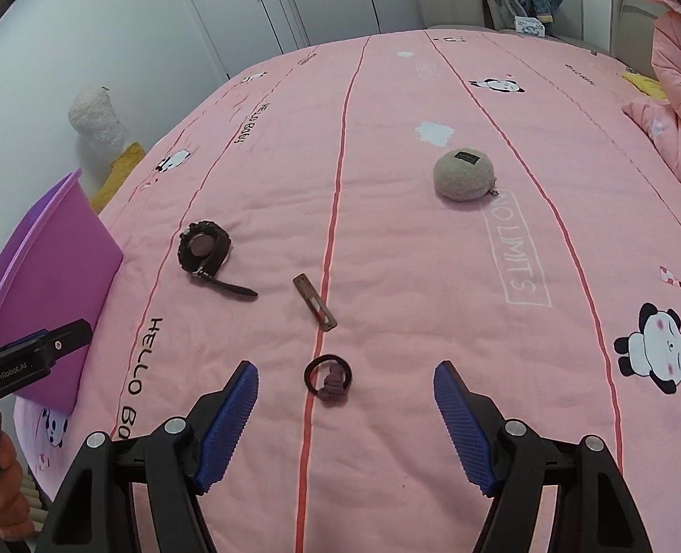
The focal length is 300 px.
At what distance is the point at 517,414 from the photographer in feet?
0.544

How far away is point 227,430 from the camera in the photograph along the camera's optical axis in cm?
7.8

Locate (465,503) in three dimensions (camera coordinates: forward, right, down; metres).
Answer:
(0.140, 0.082, 0.148)

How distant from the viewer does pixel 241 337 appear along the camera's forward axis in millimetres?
265

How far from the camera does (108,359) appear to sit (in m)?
0.294

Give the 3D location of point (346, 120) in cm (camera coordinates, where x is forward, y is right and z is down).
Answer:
(47.8, 0.9, -28.0)

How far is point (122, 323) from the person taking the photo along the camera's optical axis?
0.324 meters

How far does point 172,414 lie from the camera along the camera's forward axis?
231 mm

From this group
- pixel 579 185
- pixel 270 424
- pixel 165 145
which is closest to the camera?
pixel 270 424

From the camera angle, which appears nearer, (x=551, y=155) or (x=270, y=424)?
(x=270, y=424)

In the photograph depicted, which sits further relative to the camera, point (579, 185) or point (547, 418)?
point (579, 185)

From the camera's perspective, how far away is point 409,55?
2.305ft

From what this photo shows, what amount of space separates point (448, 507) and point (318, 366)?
14.8 cm

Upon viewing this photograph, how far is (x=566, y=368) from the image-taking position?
0.562 feet

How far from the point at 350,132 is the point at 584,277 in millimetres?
394

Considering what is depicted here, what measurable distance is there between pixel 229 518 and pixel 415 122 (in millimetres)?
553

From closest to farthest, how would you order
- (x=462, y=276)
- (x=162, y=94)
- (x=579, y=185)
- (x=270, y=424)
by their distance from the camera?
(x=270, y=424), (x=462, y=276), (x=579, y=185), (x=162, y=94)

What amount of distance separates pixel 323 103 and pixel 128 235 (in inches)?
18.54

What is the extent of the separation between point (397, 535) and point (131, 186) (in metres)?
0.831

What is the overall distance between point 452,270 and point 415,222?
71 mm

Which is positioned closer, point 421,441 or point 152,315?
point 421,441

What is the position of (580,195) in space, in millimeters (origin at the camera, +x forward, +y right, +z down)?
(266, 293, -107)

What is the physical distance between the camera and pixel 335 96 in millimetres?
569
